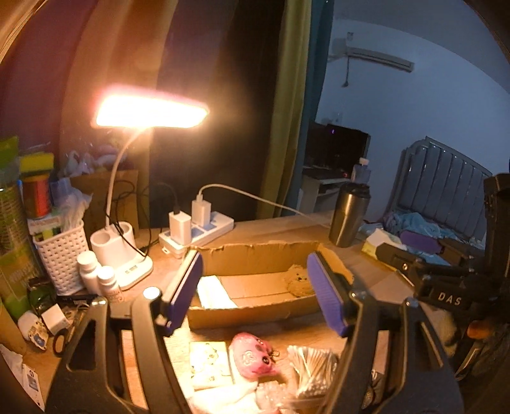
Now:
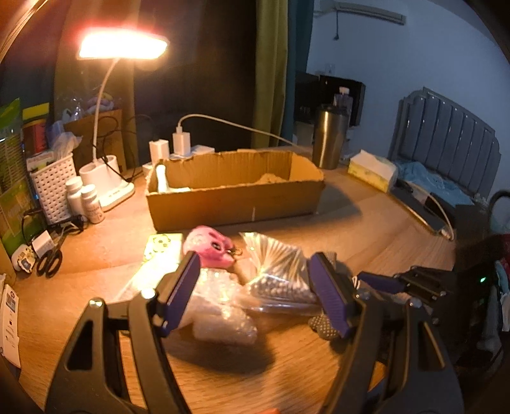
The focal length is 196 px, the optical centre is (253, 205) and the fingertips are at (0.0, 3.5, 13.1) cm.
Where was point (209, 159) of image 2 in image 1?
[240, 250]
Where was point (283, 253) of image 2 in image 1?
[320, 360]
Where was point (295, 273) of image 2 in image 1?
[330, 375]
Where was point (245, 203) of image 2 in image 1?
[284, 311]
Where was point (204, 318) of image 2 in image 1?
out of view
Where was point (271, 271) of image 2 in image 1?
[314, 380]
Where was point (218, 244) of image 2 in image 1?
[266, 358]
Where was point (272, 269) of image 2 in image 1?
[315, 378]
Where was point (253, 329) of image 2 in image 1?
out of view
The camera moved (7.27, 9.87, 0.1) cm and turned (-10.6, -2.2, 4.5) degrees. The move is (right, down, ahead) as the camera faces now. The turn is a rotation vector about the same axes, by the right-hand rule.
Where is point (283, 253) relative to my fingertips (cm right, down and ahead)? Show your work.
Same point in image 1: (320, 360)
Lens distortion: too large to triangulate
Depth by eye ≈ 20.4 cm
Right of the camera = (x - centre x) × depth / focal length = (283 - 253) × 20.4 / 196 = 3.1 cm
Down from the camera = (y - centre y) × depth / focal length = (253 - 205) × 20.4 / 196 = 5.0 cm
From the fingertips = (right, down, depth) - fingertips = (3.1, 5.0, 20.4) - (0.0, 3.5, 13.1) = (3.1, 1.5, 7.3) cm
Between the fingers? no
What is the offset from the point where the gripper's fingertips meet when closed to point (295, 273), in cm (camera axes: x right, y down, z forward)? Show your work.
Same point in image 1: (330, 375)
Lens distortion: too large to triangulate
Depth by eye ≈ 18.5 cm
Right of the camera ≈ 4.2 cm
Down from the camera ≈ 6.8 cm
From the fingertips = (right, down, depth) - fingertips = (4.2, 6.8, 18.5) - (0.0, 3.5, 13.1) = (4.2, 3.3, 5.4) cm
Between the fingers? no
